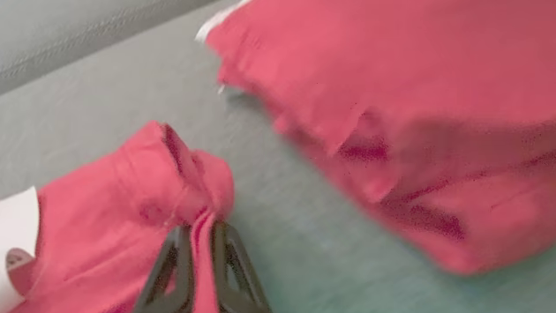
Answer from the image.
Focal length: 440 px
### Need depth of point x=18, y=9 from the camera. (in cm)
approximately 46.0 cm

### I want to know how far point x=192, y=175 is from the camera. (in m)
approximately 0.129 m

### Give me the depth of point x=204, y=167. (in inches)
approximately 5.4 in

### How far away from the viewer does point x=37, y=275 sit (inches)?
approximately 4.8 in

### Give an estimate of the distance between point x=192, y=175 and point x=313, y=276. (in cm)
approximately 4.8 cm

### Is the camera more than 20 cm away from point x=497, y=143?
no

